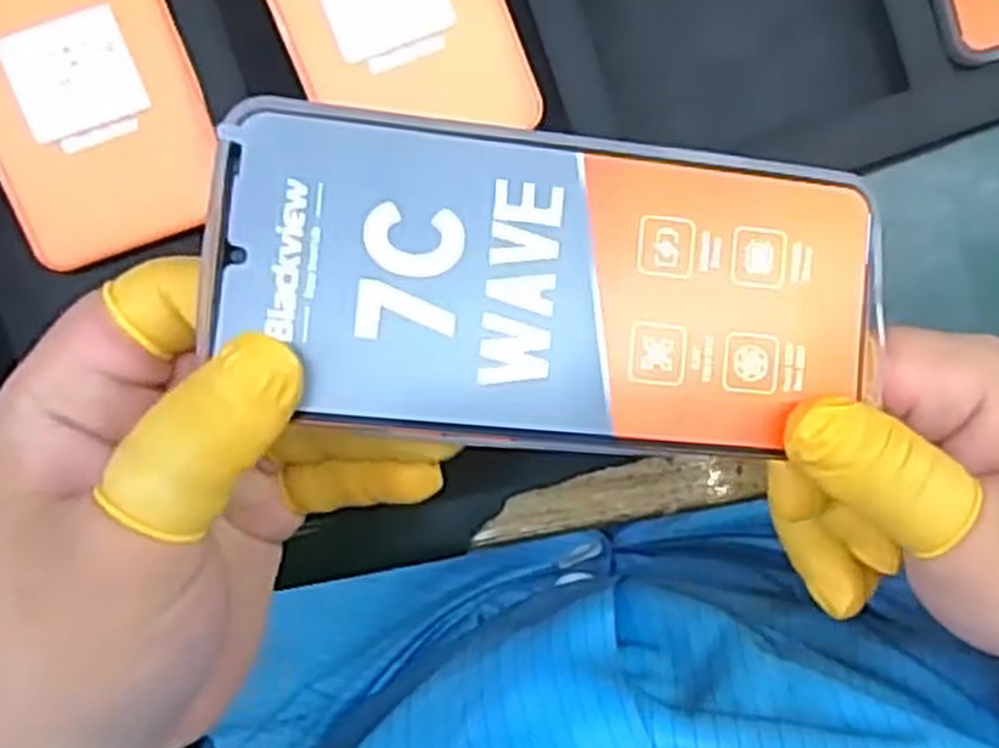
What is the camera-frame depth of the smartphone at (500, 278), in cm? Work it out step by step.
Opposite edges: (203, 252), (883, 334)
Actual span across the line of sight ≈ 17.1 cm
Span in pixels = √((883 - 203)² + (334 - 252)²) = 685 px
Focal length ≈ 970 px
Distance = focal length · actual span / span in pixels = 970 · 17.1 / 685 = 24.2 cm
